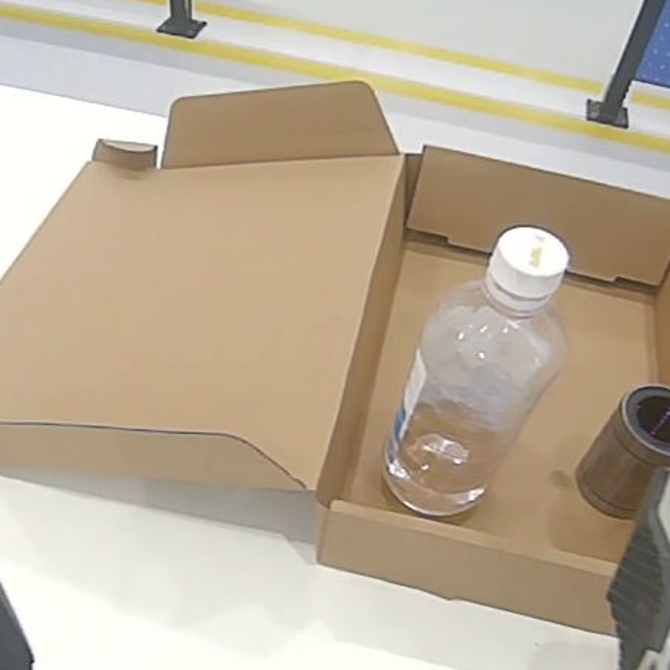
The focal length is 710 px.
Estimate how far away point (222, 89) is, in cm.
216.8
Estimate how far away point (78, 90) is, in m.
2.124
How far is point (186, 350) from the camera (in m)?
0.434
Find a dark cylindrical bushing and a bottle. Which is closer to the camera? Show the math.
Dark cylindrical bushing: at (658, 430), depth: about 39.9 cm
Bottle: at (489, 359), depth: about 31.7 cm
Compare the depths: 31.7 < 39.9
Closer to the camera: bottle
